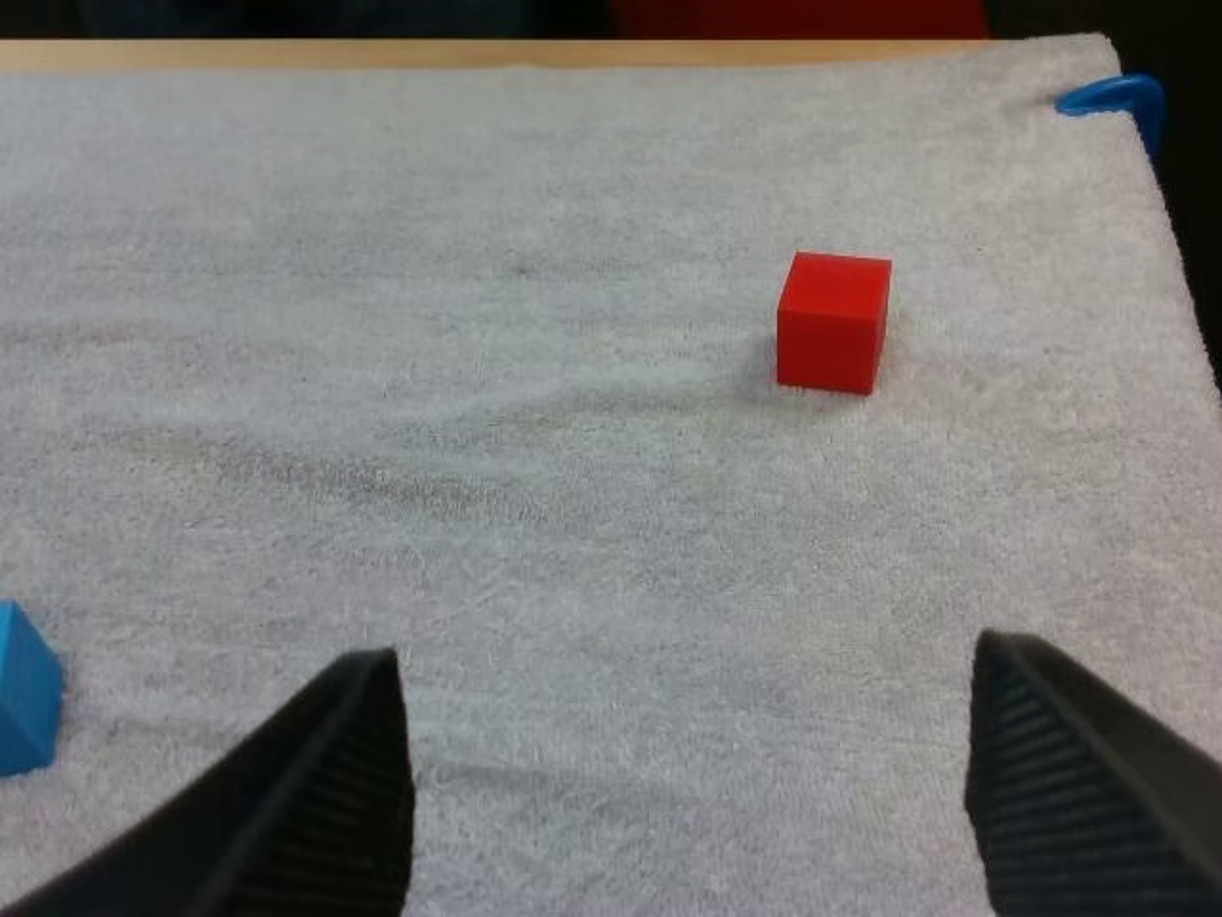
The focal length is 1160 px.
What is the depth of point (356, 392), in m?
0.502
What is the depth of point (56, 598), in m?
0.433
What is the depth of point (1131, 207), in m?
0.556
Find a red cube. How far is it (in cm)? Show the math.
Pixel: (833, 300)
Opposite edges: (825, 387), (837, 256)
Size in pixels = √((837 - 825)² + (387 - 256)²) = 132 px
Physical size ≈ 5.4 cm
Depth = focal length × physical size / size in pixels = 1160 × 5.4 / 132 = 47.5 cm
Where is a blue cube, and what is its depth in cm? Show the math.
Pixel: (31, 677)
Opposite edges: (31, 625), (31, 768)
Size in pixels = 768 - 625 = 143 px
Physical size ≈ 4.8 cm
Depth = focal length × physical size / size in pixels = 1160 × 4.8 / 143 = 38.9 cm
